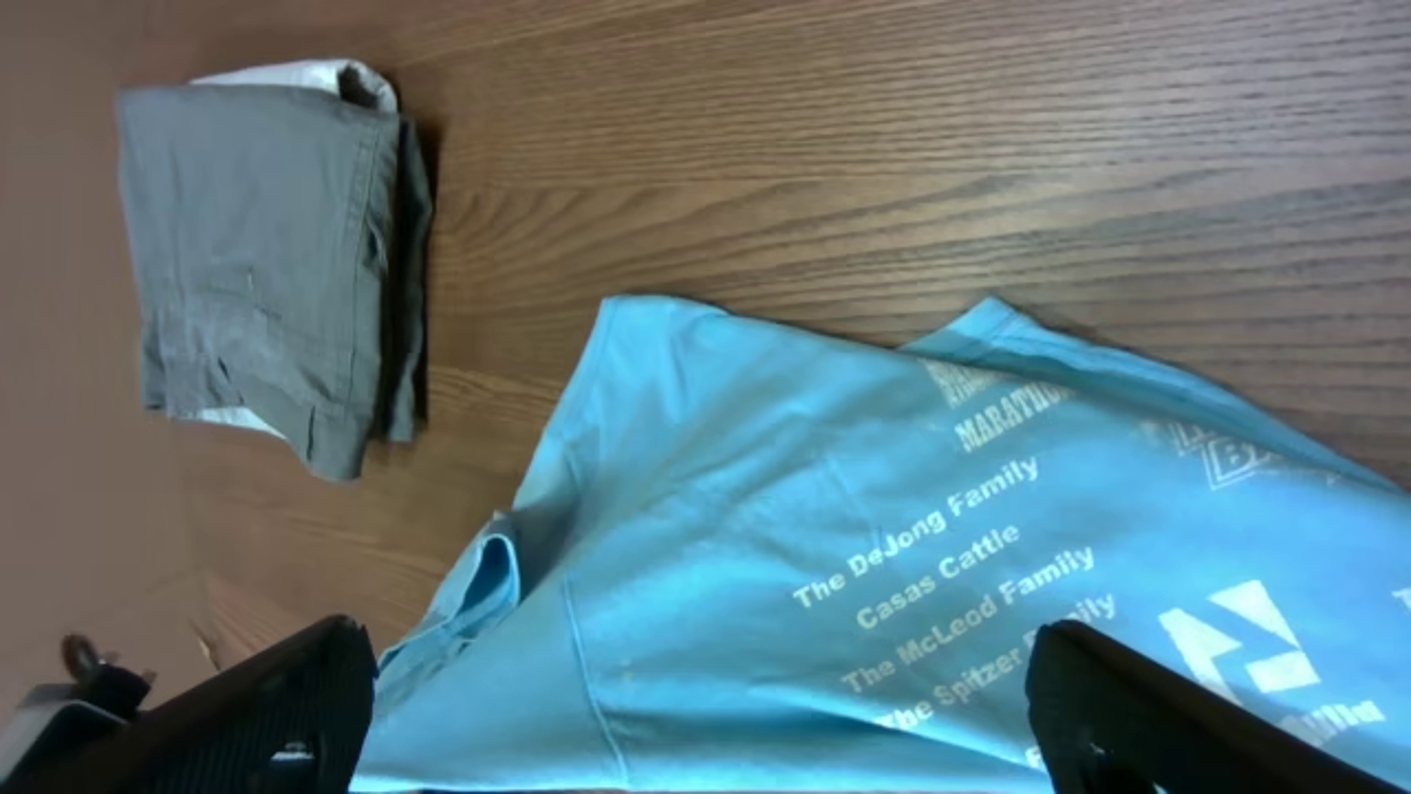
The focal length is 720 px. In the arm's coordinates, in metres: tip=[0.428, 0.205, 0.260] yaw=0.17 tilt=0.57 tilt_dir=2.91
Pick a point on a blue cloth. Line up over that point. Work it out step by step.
Blue cloth: at (741, 609)
Going straight down, the gripper lands at: (1003, 363)
Offset right in the image ≈ -0.105 m
Offset up in the image ≈ -0.128 m
Image right, in the arm's axes = (cos(yaw), sin(yaw)) = (cos(0.17), sin(0.17)) = (0.986, 0.169)
Image up, in the arm's axes = (-sin(yaw), cos(yaw)) = (-0.169, 0.986)
Move = offset right × image right + offset up × image up = -0.105 × (0.986, 0.169) + (-0.128) × (-0.169, 0.986) = (-0.082, -0.144) m
Goal = tip + move = (0.428, 0.205) + (-0.082, -0.144) = (0.346, 0.061) m
Distance to move = √((-0.082)² + (-0.144)²) = 0.166 m
Lined up before moving (within 0.02 m)? 0.166 ≥ 0.02, so no
